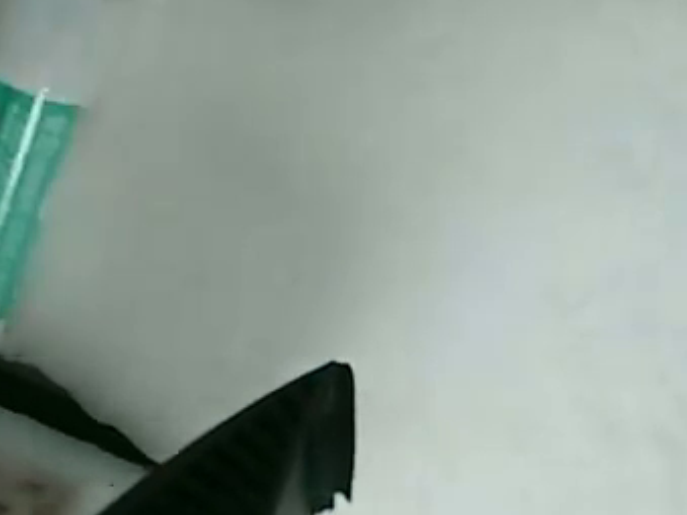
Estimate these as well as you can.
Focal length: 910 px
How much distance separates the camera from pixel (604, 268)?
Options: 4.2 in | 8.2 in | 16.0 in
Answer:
8.2 in
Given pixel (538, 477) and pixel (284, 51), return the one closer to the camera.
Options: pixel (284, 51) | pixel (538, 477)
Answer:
pixel (284, 51)
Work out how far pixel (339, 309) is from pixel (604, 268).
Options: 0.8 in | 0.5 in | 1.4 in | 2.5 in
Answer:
2.5 in
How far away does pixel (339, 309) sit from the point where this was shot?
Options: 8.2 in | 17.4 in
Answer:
8.2 in
